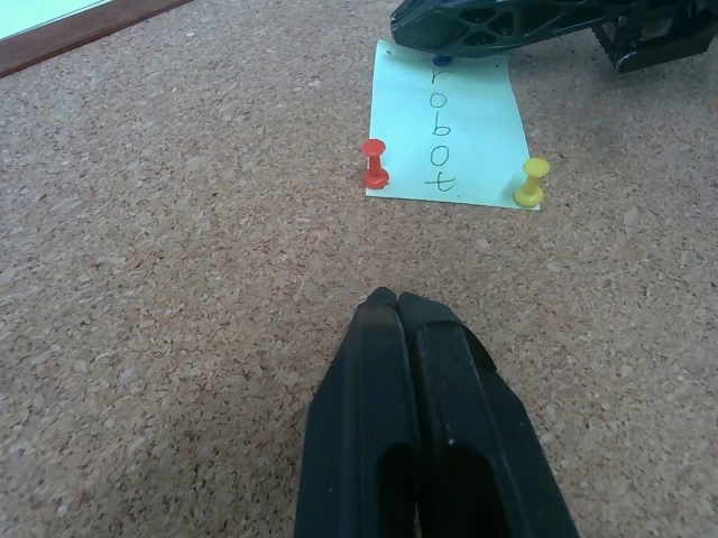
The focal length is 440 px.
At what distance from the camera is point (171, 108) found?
0.482 ft

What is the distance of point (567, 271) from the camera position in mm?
117

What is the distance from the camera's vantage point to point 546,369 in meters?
0.10

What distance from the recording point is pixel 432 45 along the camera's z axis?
6.29 inches

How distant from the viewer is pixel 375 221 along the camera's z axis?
0.12m

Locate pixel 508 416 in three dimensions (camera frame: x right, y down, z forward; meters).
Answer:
(0.022, 0.021, 0.063)

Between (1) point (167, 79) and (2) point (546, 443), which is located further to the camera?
(1) point (167, 79)

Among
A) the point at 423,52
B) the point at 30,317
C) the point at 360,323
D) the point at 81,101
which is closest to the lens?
the point at 360,323

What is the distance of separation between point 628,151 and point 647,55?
0.128 ft

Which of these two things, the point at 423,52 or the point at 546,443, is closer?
the point at 546,443

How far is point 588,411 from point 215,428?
0.08 meters

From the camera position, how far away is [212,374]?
9.8 cm

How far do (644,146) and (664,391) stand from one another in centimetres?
8.8

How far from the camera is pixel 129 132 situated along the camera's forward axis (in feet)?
0.46

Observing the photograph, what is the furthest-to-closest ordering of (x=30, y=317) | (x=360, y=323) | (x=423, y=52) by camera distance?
(x=423, y=52)
(x=30, y=317)
(x=360, y=323)

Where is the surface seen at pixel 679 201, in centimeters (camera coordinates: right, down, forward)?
(9.8, -2.2, 13.3)

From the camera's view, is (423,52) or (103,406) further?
(423,52)

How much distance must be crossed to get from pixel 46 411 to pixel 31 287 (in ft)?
0.11

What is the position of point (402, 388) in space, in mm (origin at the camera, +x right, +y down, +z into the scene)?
(6, 16, 63)

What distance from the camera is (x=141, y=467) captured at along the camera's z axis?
8.7 centimetres

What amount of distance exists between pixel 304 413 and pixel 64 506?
48 mm

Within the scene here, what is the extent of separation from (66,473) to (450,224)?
106mm

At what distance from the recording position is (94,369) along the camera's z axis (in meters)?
0.10
